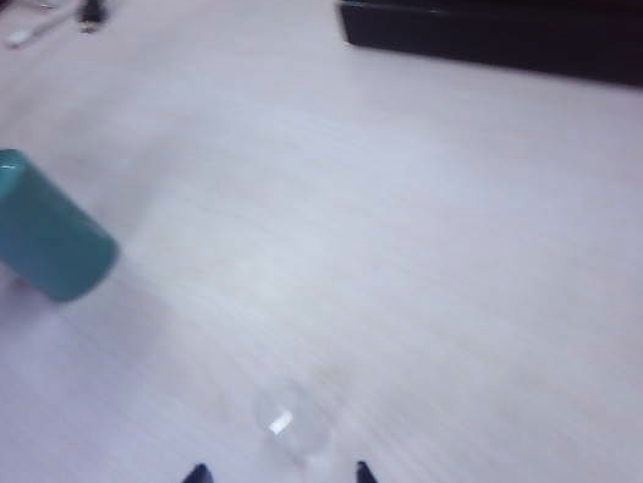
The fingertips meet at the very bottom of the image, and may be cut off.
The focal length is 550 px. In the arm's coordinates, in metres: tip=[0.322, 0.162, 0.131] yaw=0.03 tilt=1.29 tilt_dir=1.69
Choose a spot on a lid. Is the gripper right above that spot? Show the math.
Lid: pixel (287, 422)
Where the gripper would land: below the image
Gap right in the image ≈ -0.046 m
Gap up in the image ≈ 0.059 m
Image right, in the arm's axes = (cos(yaw), sin(yaw)) = (cos(0.03), sin(0.03)) = (1.000, 0.030)
Image up, in the arm's axes = (-sin(yaw), cos(yaw)) = (-0.030, 1.000)
Move = gap right × image right + gap up × image up = -0.046 × (1.000, 0.030) + 0.059 × (-0.030, 1.000) = (-0.048, 0.058) m
Goal = tip + move = (0.322, 0.162) + (-0.048, 0.058) = (0.274, 0.220) m
Distance to move = √((-0.048)² + 0.058²) = 0.075 m
Lined up (within 0.02 m)? 0.075 ≥ 0.02, so no
